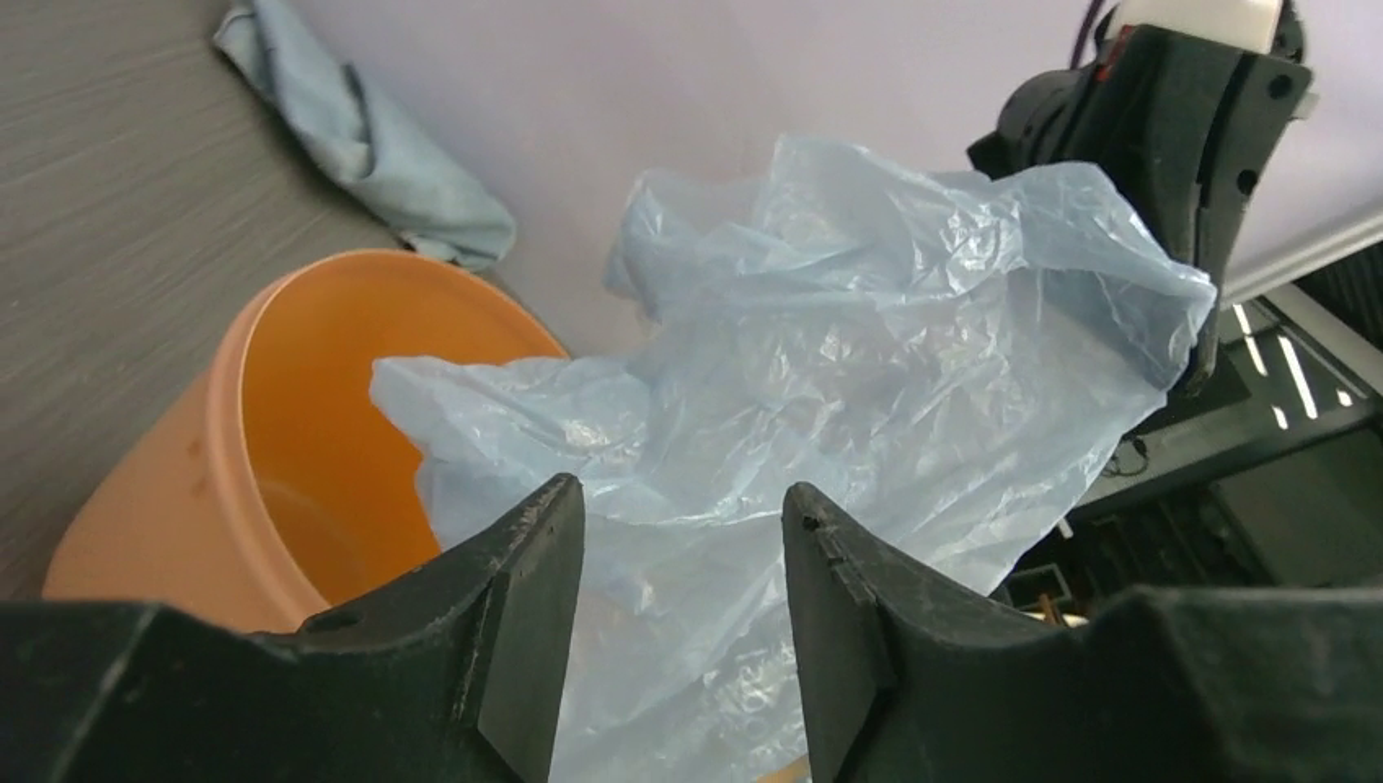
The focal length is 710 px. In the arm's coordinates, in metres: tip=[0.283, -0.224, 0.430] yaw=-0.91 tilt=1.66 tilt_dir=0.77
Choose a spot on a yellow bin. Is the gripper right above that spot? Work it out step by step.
Yellow bin: at (251, 521)
Going straight down, the gripper lands: below the image
Offset right in the image ~ -0.036 m
Offset up in the image ~ 0.057 m
Image right, in the arm's axes = (cos(yaw), sin(yaw)) = (cos(-0.91), sin(-0.91)) = (0.614, -0.790)
Image up, in the arm's axes = (-sin(yaw), cos(yaw)) = (0.790, 0.614)
Move = offset right * image right + offset up * image up = -0.036 * (0.614, -0.790) + 0.057 * (0.790, 0.614) = (0.023, 0.063) m
Target = tip + move = (0.283, -0.224) + (0.023, 0.063) = (0.306, -0.161) m
Distance to move = sqrt(0.023**2 + 0.063**2) = 0.067 m
Lined up (within 0.02 m)? 0.067 >= 0.02, so no
